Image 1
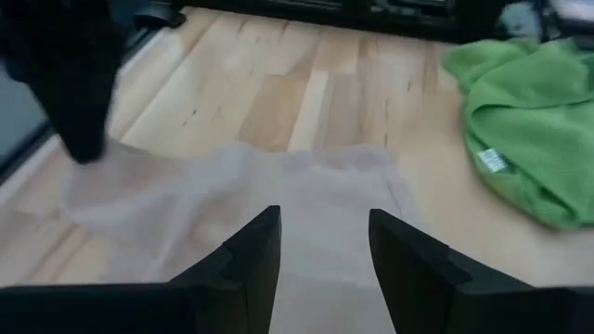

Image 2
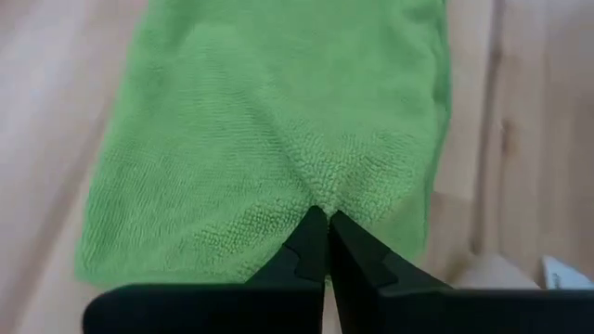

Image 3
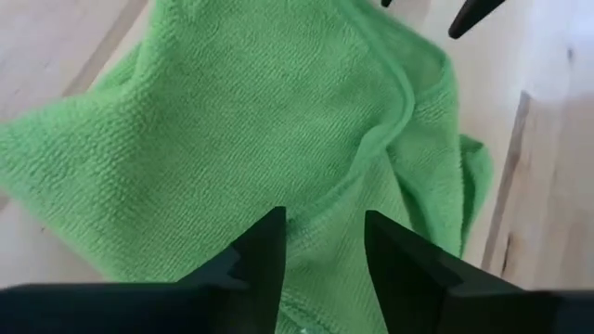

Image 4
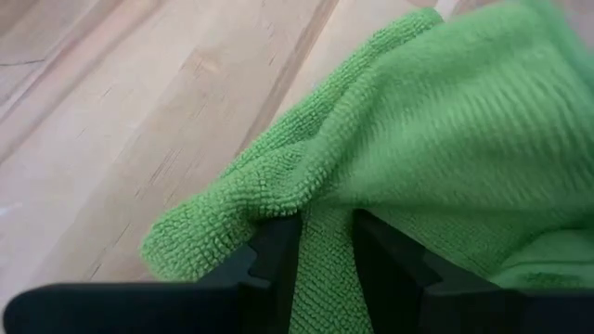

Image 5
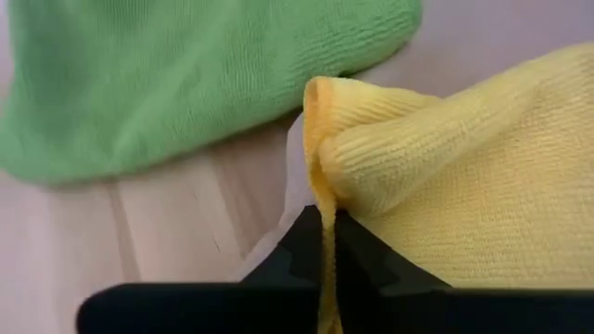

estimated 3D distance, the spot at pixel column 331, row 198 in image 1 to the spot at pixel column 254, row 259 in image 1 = 14.5 centimeters.
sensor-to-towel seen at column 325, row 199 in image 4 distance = 10.2 centimeters.
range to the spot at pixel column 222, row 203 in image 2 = 14.6 centimeters.
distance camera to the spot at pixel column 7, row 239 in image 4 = 9.5 centimeters.
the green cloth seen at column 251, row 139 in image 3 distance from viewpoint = 12.6 centimeters.
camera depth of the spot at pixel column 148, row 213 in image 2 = 14.6 centimeters.
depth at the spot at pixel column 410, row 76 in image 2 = 17.6 centimeters.
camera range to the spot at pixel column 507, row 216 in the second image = 18.2 centimeters.
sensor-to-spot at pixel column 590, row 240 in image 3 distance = 20.1 centimeters.
